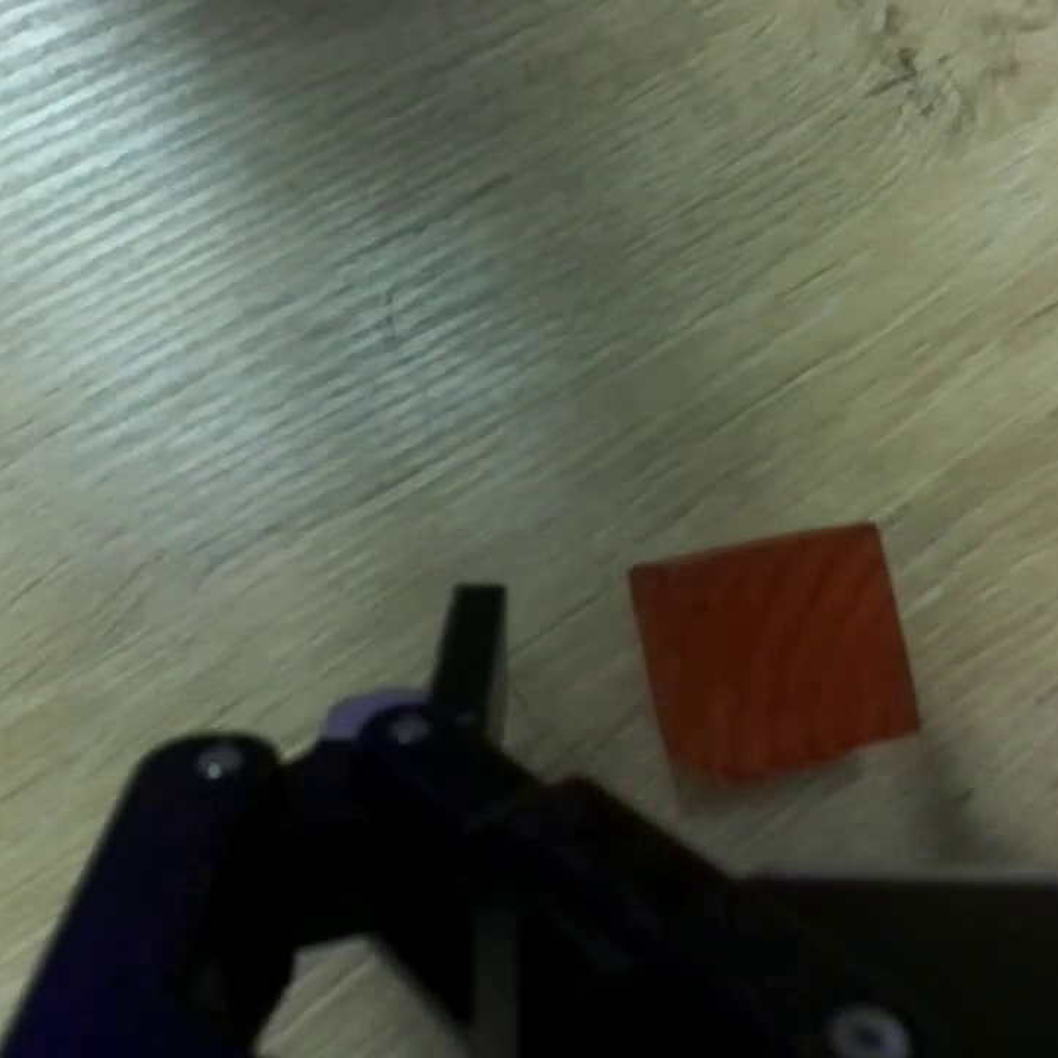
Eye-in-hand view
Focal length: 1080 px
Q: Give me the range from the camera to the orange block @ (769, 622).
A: 197 mm
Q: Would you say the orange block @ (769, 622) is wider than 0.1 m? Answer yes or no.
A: No
